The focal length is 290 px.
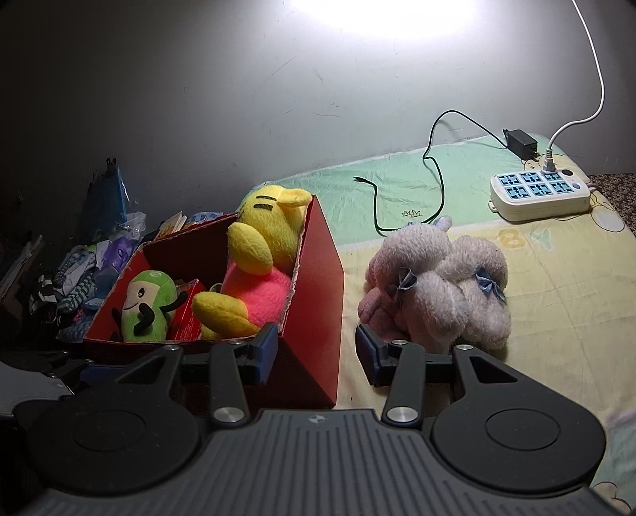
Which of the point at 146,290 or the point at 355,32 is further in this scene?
the point at 355,32

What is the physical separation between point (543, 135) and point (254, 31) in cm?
72.1

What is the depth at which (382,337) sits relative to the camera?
0.916ft

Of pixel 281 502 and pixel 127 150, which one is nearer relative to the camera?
pixel 281 502

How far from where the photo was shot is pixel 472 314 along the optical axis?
0.229 meters

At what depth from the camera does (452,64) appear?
0.486m

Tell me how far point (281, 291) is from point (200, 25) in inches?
26.36

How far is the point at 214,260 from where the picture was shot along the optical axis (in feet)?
1.319

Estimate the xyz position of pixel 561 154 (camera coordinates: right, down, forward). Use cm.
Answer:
(50.4, -21.4, 43.2)

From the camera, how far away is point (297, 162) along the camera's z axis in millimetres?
715

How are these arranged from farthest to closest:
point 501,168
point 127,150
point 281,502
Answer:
point 127,150 > point 501,168 > point 281,502

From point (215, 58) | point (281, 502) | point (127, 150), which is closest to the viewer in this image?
point (281, 502)

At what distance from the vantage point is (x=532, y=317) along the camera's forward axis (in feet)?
0.836

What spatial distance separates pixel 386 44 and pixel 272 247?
529 millimetres

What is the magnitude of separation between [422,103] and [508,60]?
0.242 m

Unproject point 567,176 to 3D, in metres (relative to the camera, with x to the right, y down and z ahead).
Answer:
(0.400, -0.131, 0.338)

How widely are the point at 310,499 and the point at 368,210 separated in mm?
499

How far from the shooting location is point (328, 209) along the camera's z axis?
0.555 m

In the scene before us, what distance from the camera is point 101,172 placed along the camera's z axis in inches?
32.05

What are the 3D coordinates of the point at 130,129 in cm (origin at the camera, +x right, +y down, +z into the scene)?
(-56.2, -38.5, 70.0)

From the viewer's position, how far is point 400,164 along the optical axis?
59.6 centimetres

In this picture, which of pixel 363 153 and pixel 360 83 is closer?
pixel 360 83

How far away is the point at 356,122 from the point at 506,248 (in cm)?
44.2
